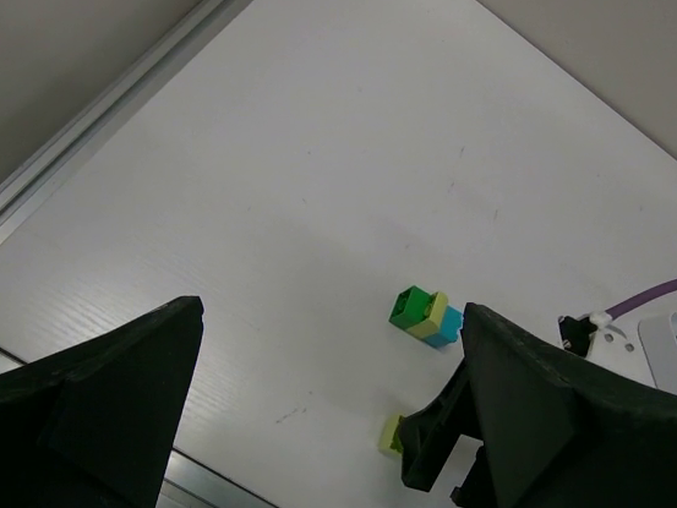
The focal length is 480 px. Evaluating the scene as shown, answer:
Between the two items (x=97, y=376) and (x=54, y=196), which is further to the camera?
(x=54, y=196)

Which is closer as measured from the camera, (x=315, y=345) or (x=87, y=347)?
(x=87, y=347)

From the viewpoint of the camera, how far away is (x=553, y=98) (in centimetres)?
67.6

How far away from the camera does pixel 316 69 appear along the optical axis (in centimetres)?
53.9

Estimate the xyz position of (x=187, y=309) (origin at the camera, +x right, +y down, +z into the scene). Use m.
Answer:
(-0.043, 0.016, 0.139)

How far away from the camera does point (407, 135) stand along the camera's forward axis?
0.553m

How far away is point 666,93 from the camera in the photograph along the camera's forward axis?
0.669m

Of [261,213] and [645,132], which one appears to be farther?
[645,132]

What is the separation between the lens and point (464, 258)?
20.49 inches

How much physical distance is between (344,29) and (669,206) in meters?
0.527

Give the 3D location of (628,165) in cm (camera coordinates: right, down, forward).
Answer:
(42.2, -12.8, 68.4)

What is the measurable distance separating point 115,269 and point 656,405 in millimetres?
396

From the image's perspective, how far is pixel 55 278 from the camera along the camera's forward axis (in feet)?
1.230

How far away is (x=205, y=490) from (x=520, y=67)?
64.9 cm

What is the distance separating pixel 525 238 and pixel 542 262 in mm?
35

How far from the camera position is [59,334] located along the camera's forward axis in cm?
36.3

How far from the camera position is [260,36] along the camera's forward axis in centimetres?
52.7

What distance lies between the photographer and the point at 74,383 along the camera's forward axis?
3.26 inches

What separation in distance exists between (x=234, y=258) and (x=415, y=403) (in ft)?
0.696

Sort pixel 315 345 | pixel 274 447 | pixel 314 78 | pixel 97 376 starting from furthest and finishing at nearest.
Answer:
1. pixel 314 78
2. pixel 315 345
3. pixel 274 447
4. pixel 97 376

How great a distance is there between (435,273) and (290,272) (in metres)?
0.155

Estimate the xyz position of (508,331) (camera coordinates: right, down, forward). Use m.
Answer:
(0.041, 0.018, 0.114)

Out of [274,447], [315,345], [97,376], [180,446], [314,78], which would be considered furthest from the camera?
[314,78]
